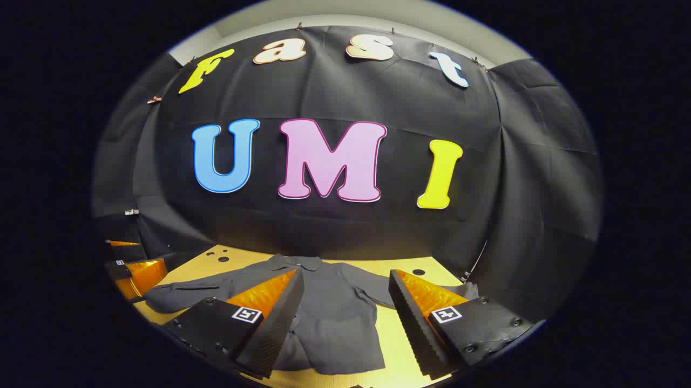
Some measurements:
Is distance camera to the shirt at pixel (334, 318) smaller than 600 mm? Yes
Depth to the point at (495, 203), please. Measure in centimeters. 63.1 cm
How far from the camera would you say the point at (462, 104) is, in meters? 0.517 m
